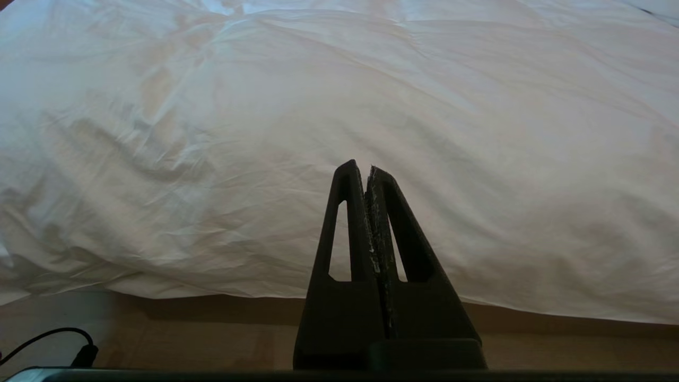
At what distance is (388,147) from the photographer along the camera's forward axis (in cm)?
38.2

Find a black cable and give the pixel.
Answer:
[86,355]

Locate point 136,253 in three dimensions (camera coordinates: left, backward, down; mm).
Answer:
(239, -401, 71)

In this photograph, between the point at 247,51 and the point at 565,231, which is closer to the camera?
the point at 565,231

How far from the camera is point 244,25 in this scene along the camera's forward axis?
530 mm

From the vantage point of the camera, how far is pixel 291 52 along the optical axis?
0.458m

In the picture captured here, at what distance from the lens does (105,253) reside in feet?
1.331

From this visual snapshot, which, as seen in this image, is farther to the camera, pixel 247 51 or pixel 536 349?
pixel 536 349

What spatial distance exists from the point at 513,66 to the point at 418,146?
0.719ft

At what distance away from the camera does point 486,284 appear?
42.3cm

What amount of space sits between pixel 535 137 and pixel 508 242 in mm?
124

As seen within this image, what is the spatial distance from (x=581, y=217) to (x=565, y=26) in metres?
0.478

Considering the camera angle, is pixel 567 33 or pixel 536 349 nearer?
pixel 567 33

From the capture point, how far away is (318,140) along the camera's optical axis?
0.379 meters

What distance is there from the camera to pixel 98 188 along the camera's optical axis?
15.03 inches

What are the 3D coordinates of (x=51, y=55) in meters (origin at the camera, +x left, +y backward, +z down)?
(0.364, -0.432, -0.174)

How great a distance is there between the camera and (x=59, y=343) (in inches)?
29.26

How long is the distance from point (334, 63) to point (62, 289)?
487 millimetres
